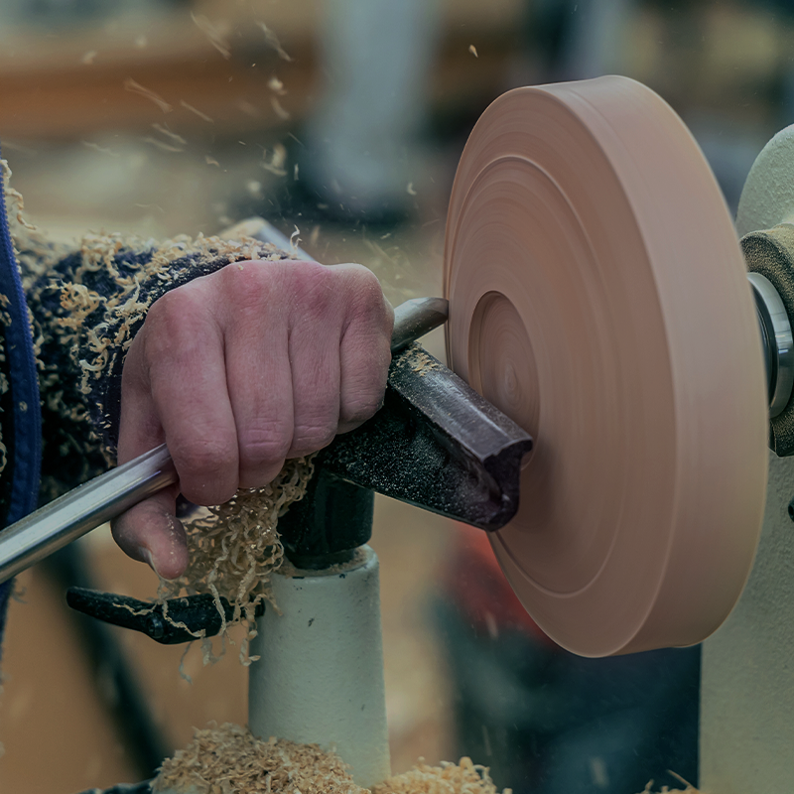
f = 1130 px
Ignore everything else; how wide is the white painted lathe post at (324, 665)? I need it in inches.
2.1 inches
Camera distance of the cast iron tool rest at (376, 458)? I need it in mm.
431 millimeters
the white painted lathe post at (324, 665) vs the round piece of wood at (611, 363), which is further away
The white painted lathe post
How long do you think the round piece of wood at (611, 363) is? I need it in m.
0.186 meters
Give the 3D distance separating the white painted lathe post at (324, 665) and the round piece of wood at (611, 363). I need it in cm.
18.7 centimeters
